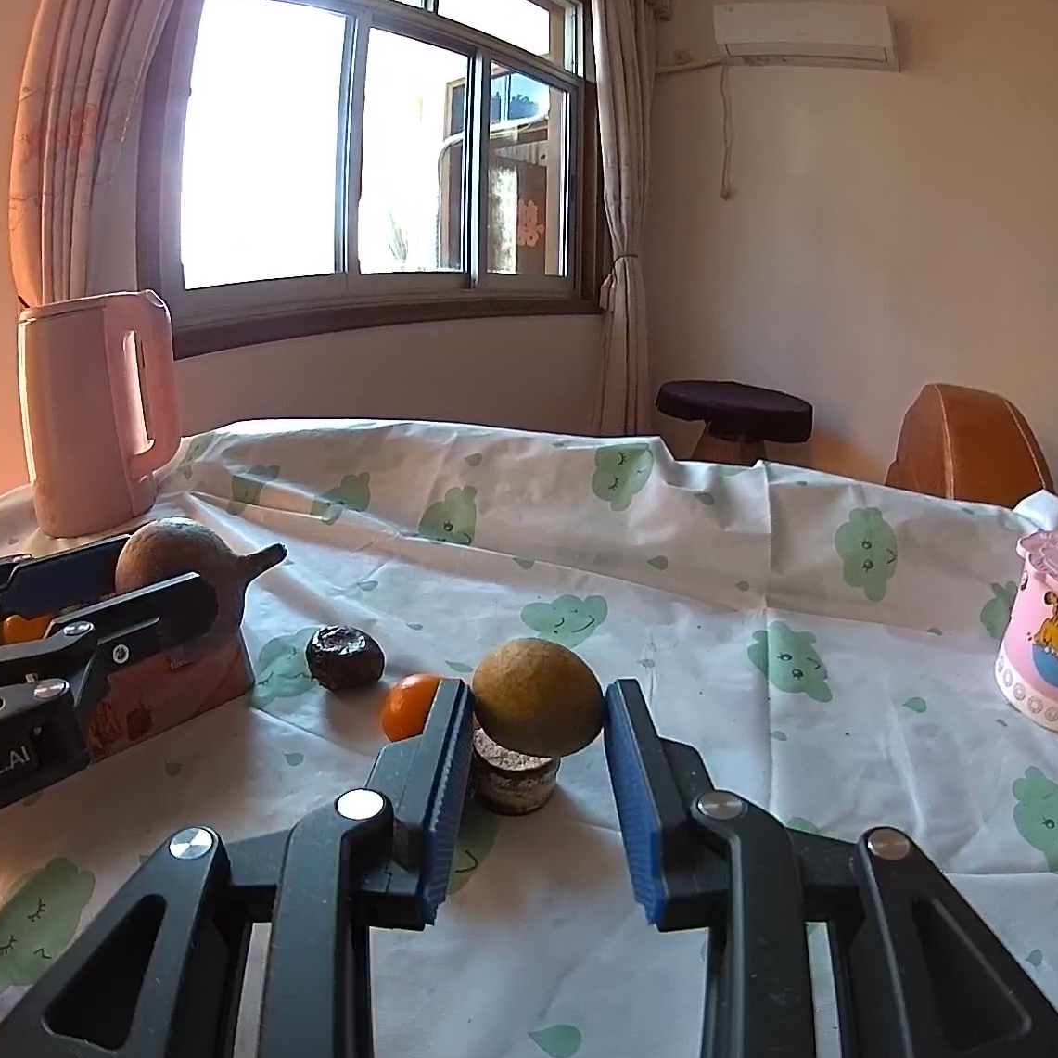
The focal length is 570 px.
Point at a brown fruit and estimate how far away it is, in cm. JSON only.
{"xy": [539, 703], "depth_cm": 11.0}
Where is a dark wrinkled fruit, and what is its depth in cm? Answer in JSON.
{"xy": [343, 656], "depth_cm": 24.6}
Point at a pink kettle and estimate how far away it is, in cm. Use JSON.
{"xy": [101, 422], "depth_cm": 38.9}
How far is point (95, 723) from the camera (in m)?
0.181
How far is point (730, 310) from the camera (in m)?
2.194
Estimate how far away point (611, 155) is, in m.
1.859
